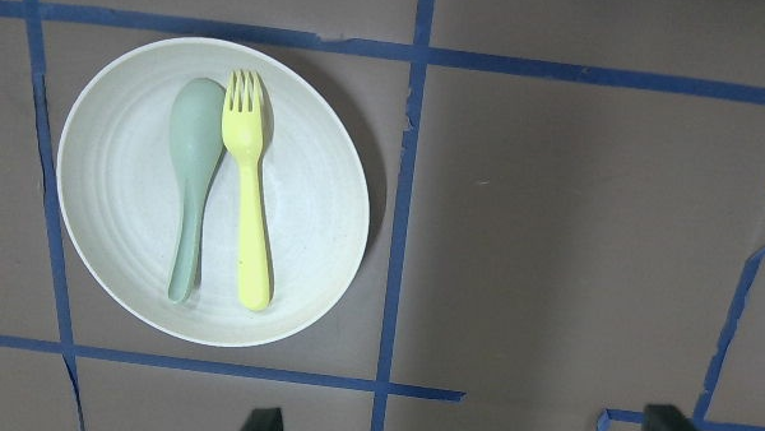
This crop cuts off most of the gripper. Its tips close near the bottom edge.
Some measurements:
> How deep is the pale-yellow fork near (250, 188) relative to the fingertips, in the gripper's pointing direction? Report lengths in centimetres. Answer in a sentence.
In the pointing direction, the distance still to close between the jaws and the pale-yellow fork near (250, 188) is 24.1 cm.
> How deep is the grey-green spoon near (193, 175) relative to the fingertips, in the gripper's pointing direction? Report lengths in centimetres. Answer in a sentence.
In the pointing direction, the distance still to close between the jaws and the grey-green spoon near (193, 175) is 23.4 cm.
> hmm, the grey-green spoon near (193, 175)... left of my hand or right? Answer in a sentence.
In the photo, the grey-green spoon near (193, 175) is found to the left of the gripper.
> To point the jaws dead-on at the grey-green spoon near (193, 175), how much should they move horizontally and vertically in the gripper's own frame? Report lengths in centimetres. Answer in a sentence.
To center the grey-green spoon near (193, 175) on the tool axis, the gripper moves 16.1 cm to the left and 5.5 cm up.
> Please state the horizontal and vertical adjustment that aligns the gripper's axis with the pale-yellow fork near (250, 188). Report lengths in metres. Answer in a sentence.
The alignment correction needed for the pale-yellow fork near (250, 188) in the gripper's frame is 0.126 m to the left and 0.047 m up.
